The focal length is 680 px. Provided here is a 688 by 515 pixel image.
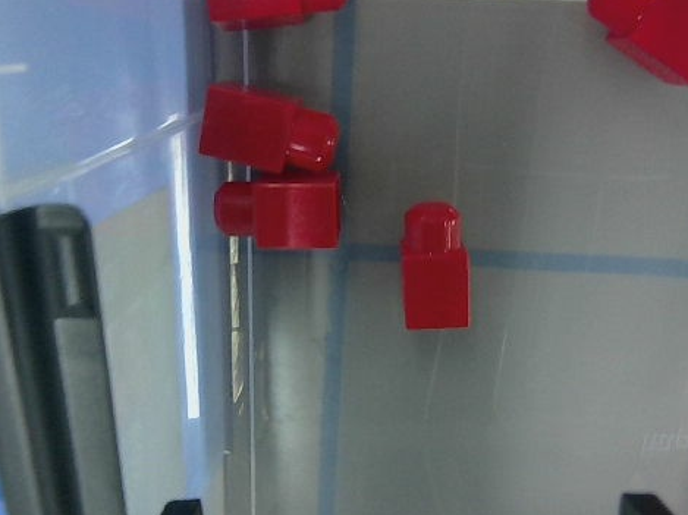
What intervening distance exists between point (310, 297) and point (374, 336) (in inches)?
1.61

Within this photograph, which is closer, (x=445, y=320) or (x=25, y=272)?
(x=25, y=272)

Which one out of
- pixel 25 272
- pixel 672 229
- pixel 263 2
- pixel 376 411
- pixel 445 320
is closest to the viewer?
pixel 25 272

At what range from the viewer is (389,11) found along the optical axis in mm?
310

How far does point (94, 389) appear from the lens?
187 mm

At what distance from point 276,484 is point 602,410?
189mm

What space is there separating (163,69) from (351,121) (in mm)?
95

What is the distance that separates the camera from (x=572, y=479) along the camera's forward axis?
38.8 cm

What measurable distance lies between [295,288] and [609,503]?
0.224 metres

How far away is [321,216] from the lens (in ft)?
0.994

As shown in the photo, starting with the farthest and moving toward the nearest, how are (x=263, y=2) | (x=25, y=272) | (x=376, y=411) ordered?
(x=376, y=411) > (x=263, y=2) > (x=25, y=272)

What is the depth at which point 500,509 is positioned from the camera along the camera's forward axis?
39.5 cm

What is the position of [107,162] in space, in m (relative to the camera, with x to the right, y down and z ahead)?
(-0.076, -0.031, 0.220)

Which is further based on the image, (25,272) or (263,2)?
(263,2)

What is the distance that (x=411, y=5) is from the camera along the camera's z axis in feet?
1.015

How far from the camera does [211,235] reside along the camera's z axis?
0.334 metres

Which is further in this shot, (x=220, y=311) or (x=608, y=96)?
(x=220, y=311)

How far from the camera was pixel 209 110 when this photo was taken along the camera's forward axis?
0.290 m

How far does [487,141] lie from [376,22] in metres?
0.077

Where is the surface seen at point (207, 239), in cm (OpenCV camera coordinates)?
(-6.6, -0.9, 33.1)

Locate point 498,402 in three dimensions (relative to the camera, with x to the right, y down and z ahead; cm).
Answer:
(8.5, 8.0, 37.4)

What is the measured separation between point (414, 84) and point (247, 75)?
7.8 cm

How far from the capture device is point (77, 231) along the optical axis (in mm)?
173
